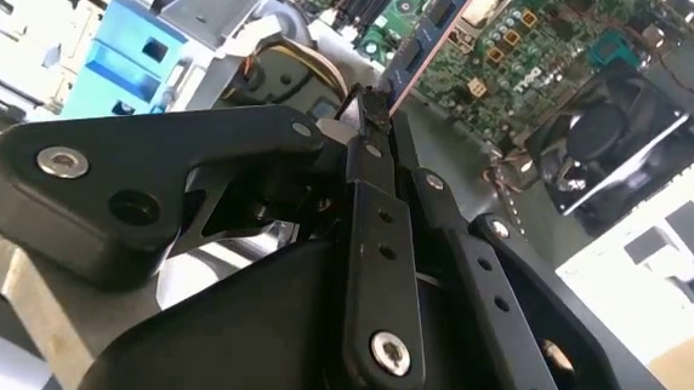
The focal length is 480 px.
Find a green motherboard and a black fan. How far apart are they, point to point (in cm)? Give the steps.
Green motherboard: pixel (555, 13), depth: about 37.4 cm
Black fan: pixel (619, 138), depth: about 29.6 cm
Offset in the image plane: about 9.9 cm
Depth offset = 37.4 - 29.6 = 7.8 cm
Distance = sqrt(offset in the image plane^2 + depth offset^2) = sqrt(9.9^2 + 7.8^2) = 12.6 cm
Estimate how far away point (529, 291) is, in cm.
10.0
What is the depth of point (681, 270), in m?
0.515
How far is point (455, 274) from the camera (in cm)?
8.7
